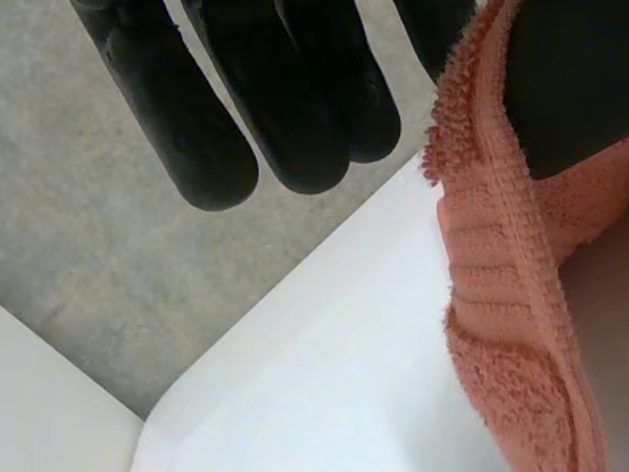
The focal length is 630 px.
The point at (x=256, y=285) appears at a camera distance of 0.672 m.
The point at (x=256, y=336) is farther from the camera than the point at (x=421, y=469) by 0.314 m.
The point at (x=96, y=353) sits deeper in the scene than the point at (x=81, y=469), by 0.127 m.
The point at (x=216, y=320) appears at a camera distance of 0.677 m.
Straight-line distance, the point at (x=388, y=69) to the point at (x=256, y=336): 0.297 m.
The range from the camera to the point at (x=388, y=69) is 0.633 m.
